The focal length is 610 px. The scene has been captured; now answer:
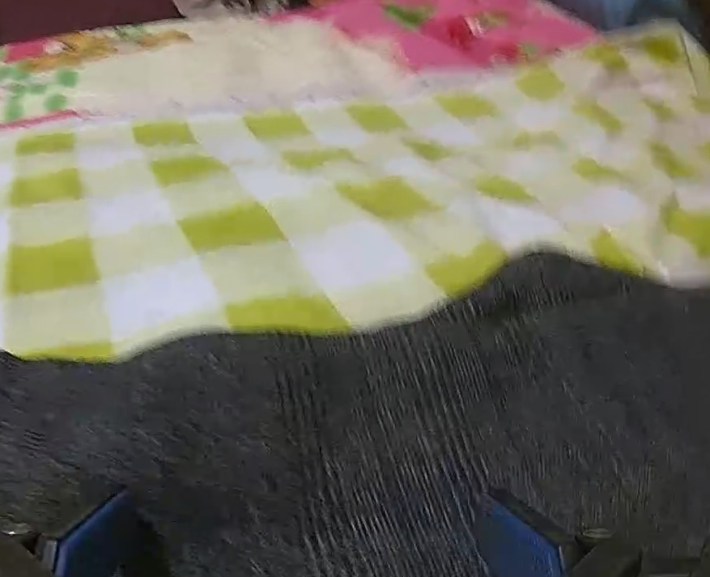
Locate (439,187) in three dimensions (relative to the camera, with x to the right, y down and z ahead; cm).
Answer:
(6.0, -7.2, 42.6)

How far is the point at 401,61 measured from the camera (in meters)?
0.739

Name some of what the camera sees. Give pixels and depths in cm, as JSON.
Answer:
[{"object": "pink floral quilt", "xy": [461, 28], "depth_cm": 78.7}, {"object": "green-and-white checked bed cover", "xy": [137, 230], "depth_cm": 34.4}, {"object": "dark grey pants", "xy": [380, 407], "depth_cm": 19.4}]

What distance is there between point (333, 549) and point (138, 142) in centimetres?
42.5

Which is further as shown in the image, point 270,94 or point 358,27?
point 358,27

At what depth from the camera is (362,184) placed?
1.371 feet

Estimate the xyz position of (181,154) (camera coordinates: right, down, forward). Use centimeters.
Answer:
(-13.6, -10.9, 46.3)

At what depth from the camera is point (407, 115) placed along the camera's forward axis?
61.0cm

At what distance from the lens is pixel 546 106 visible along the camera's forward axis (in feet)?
2.029

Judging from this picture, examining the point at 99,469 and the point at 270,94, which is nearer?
the point at 99,469

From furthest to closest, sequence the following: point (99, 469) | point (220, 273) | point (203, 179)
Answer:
point (203, 179), point (220, 273), point (99, 469)

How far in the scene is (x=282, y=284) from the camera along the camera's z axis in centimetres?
30.2

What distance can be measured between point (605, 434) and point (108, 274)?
0.249 m

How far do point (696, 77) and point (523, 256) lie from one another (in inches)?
24.21

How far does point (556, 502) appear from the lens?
175mm

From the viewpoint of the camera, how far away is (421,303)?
11.46 inches

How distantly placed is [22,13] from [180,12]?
1.782 feet

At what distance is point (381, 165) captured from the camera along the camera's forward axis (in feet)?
1.514
